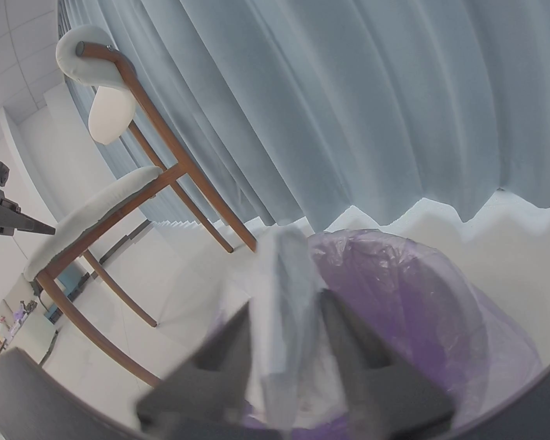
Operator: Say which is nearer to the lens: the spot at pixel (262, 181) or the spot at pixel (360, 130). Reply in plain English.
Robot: It looks like the spot at pixel (360, 130) is nearer.
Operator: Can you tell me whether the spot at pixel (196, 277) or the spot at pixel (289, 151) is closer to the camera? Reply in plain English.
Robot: That's the spot at pixel (289, 151).
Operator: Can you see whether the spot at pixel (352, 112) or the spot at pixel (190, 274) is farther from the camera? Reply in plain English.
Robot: It's the spot at pixel (190, 274).
